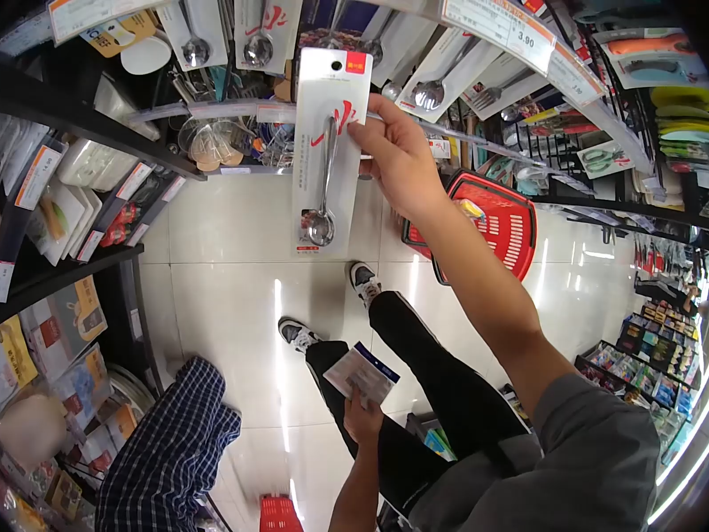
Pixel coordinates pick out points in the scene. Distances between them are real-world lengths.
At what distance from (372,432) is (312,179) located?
510mm

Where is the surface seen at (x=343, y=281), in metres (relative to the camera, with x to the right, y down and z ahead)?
(-0.043, 0.060, 1.024)

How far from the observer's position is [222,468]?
100.0 centimetres

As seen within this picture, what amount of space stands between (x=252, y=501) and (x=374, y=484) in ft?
4.572

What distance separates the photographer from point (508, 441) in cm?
36.9

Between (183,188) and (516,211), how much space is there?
1.182 meters

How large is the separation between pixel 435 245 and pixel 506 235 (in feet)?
2.756

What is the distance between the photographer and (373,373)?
0.675 metres

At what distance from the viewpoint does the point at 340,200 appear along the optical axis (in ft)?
0.901

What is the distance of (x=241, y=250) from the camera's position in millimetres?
873

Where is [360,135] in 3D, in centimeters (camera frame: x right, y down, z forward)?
(0.6, -11.6, 22.3)

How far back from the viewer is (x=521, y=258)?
876mm

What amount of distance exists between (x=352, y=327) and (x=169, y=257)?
0.730 metres

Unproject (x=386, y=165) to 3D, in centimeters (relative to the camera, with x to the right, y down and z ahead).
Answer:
(2.8, -8.6, 22.3)

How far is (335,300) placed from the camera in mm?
1045

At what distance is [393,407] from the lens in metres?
1.183

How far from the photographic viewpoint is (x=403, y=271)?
3.402 feet

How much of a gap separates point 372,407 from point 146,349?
794mm
